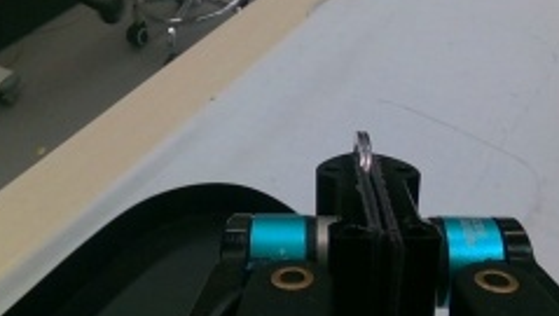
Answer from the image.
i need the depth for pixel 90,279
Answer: 0.301 m
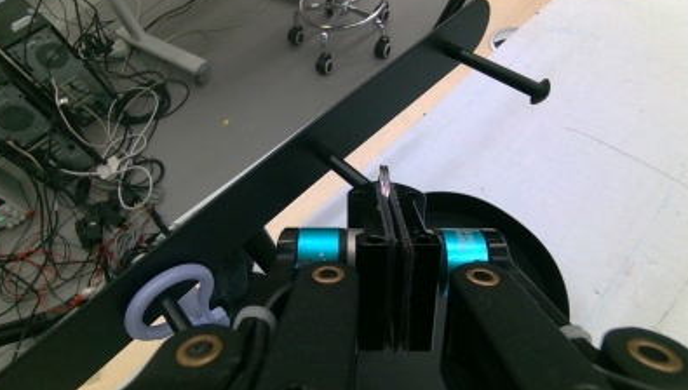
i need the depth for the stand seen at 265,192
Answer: 0.120 m
